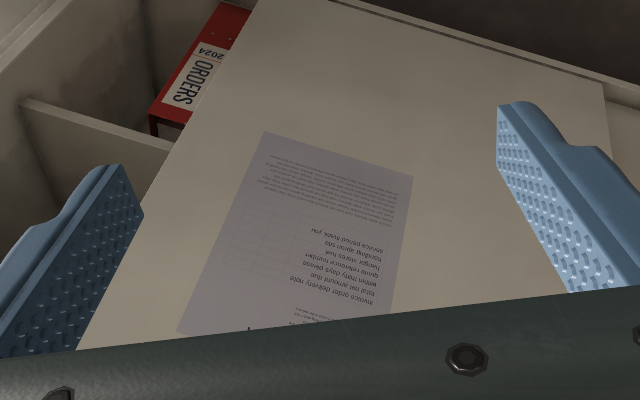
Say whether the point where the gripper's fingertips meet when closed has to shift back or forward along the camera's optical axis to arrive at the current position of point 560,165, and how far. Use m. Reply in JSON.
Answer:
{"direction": "back", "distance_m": 0.042}

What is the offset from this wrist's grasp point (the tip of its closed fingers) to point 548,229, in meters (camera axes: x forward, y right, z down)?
(-0.041, 0.053, 0.017)

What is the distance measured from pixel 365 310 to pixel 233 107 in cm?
34.0

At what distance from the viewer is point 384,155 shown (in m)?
0.712

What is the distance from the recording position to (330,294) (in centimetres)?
57.5

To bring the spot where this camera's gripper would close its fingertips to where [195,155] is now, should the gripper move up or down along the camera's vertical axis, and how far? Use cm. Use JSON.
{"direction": "up", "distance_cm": 4.7}

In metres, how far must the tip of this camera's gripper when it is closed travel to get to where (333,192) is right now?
0.507

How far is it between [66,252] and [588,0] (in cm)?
104.5

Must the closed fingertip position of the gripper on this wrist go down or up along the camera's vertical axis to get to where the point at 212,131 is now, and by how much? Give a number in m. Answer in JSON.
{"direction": "up", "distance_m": 0.081}

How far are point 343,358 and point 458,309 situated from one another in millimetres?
16

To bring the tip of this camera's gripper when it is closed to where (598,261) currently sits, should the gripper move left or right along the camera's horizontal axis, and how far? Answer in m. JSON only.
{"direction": "right", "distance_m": 0.053}

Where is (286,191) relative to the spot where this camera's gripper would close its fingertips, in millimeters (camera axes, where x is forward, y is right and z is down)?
(494, -39, 0)

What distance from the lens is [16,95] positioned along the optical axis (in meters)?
0.718

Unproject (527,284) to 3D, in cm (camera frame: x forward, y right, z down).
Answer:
(62.8, 25.7, 10.4)

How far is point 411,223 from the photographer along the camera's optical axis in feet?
2.139

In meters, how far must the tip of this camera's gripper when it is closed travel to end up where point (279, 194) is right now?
0.492

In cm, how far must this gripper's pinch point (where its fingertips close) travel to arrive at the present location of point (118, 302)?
44.5

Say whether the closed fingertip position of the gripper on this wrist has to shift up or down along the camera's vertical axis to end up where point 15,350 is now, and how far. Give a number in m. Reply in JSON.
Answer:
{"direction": "down", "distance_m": 0.040}

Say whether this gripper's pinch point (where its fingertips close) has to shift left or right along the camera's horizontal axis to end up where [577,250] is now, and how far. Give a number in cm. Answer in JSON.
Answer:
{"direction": "right", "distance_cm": 5.3}

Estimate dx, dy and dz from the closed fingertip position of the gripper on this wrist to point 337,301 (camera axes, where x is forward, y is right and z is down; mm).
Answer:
(419, 23, 125)
